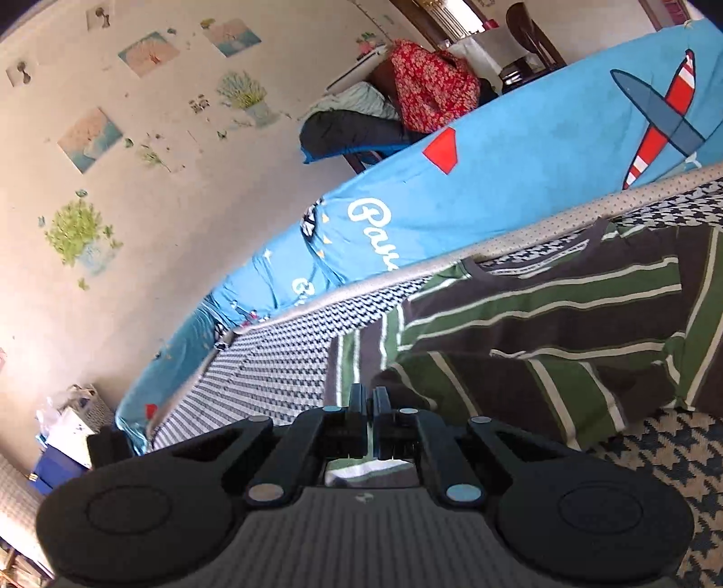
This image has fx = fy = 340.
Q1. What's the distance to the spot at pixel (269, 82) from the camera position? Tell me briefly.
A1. Estimated at 1.671 m.

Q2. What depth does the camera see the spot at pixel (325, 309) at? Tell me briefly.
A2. The spot at pixel (325, 309) sits about 0.708 m away.

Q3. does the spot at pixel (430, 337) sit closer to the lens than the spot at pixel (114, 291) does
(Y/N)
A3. Y

